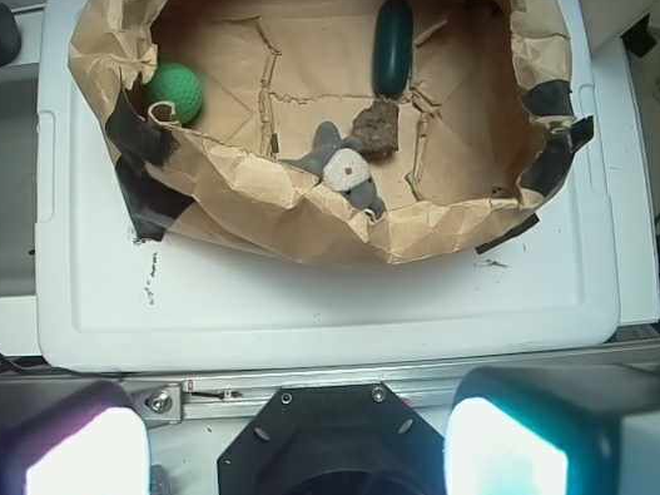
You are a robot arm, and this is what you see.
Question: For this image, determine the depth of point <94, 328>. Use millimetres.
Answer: 262 millimetres

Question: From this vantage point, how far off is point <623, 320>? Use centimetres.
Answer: 29.7 centimetres

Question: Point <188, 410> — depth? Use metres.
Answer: 0.267 metres

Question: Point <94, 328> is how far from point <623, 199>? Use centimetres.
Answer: 38.5 centimetres

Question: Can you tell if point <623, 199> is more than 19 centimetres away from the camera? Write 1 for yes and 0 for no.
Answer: 1

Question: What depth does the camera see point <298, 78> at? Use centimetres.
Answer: 29.1 centimetres

